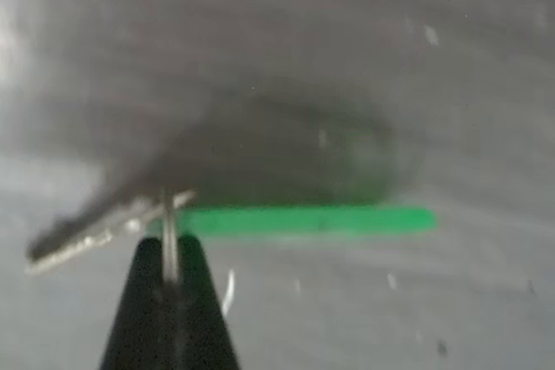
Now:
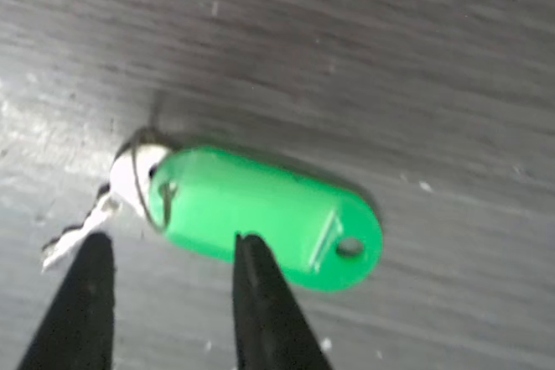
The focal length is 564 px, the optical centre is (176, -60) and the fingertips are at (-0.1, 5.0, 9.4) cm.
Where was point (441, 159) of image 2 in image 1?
[456, 2]
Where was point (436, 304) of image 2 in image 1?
[425, 170]
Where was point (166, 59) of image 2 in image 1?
out of view
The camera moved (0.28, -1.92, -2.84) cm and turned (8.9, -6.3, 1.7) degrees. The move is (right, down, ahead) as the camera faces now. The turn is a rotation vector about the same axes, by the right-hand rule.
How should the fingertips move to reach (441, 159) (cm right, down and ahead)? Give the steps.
Same point in image 1: (456, 2)
Lens distortion: small
With the camera's turn undone = (456, 2) rotated by (-8.9, 6.3, -1.7) degrees = (552, 90)
Disparity in x = 552 − 441 = 111 px
Pixels from centre = 552 − 176 = 376 px
Depth = (focal length × move right − pixels from centre × move ahead) / disparity = (564 × 0.28 − 376 × (-2.84)) / 111 = (157.92 − (-1067.84)) / 111 = 1225.76 / 111 = 11.0 cm
Right of the camera ≈ 5.3 cm
Down from the camera ≈ 4.0 cm
Offset = (right, down, depth) − fingertips = (5.3, 4.0, 11.0) − (-0.1, 5.0, 9.4) = (5.4, -1.0, 1.6) cm
Between the fingers? no
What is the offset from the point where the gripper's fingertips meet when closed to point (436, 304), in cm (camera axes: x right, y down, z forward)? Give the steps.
Same point in image 1: (425, 170)
Lens distortion: small
With the camera's turn undone = (425, 170) rotated by (-8.9, 6.3, -1.7) degrees = (538, 289)
Disparity in x = 538 − 436 = 102 px
Pixels from centre = 538 − 176 = 362 px
Depth = (focal length × move right − pixels from centre × move ahead) / disparity = (564 × 0.28 − 362 × (-2.84)) / 102 = (157.92 − (-1028.08)) / 102 = 1186 / 102 = 11.6 cm
Right of the camera ≈ 5.4 cm
Down from the camera ≈ 7.0 cm
Offset = (right, down, depth) − fingertips = (5.4, 7.0, 11.6) − (-0.1, 5.0, 9.4) = (5.5, 2.0, 2.2) cm
Between the fingers? no
